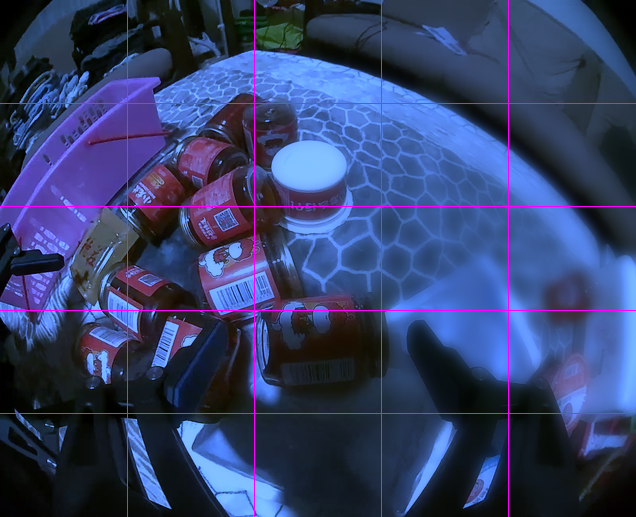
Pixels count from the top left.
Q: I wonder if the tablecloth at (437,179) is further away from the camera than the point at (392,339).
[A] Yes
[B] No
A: A
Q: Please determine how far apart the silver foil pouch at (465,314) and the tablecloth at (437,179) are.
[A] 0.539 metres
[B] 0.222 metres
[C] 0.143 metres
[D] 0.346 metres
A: C
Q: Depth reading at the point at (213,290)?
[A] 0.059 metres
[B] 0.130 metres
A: B
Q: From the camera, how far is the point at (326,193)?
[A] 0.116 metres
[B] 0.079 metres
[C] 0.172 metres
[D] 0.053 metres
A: C
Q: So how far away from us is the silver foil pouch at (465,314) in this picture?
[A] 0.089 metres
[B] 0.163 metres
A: B
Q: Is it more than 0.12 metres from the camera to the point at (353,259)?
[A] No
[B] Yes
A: B
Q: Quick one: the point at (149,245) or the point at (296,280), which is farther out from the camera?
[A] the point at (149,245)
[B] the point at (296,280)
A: A
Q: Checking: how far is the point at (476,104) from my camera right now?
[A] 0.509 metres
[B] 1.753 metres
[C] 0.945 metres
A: A
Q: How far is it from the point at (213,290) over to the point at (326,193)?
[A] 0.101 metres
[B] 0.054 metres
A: A
